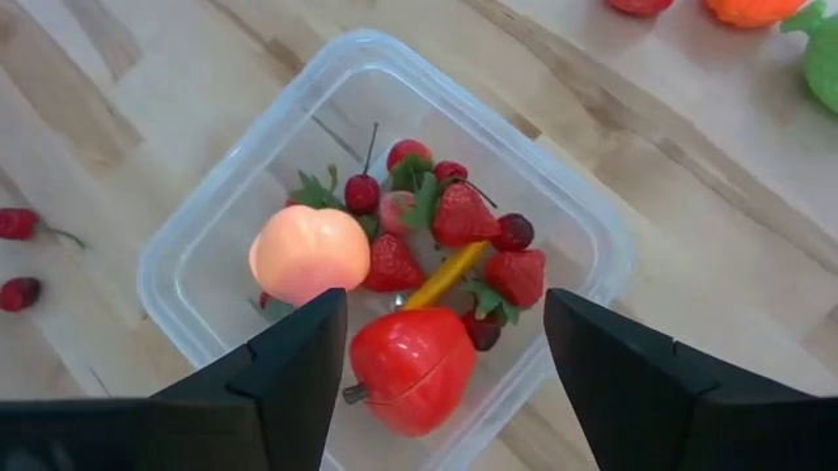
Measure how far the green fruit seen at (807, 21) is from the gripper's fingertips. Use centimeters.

The green fruit seen at (807, 21) is located 26.2 cm from the end effector's fingertips.

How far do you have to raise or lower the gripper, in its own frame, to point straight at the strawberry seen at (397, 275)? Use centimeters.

The gripper's vertical error to the strawberry seen at (397, 275), expressed in its own frame, is 4.2 cm down.

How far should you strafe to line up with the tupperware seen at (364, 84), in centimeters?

The horizontal offset in the image from the tool tip to the tupperware seen at (364, 84) is 4.4 cm left.

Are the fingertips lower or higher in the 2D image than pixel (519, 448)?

The fingertips are higher in the 2D image.

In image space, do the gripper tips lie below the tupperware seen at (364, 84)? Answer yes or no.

Yes.

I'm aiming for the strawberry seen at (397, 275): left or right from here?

Horizontally, the strawberry seen at (397, 275) is offset from the gripper to the left.

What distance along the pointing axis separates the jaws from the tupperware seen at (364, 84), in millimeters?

Looking down the gripper's axis, the fingertips are behind the tupperware seen at (364, 84) by 191 mm.

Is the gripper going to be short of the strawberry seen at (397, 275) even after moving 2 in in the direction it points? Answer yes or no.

Yes.

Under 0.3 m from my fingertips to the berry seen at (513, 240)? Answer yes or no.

Yes.

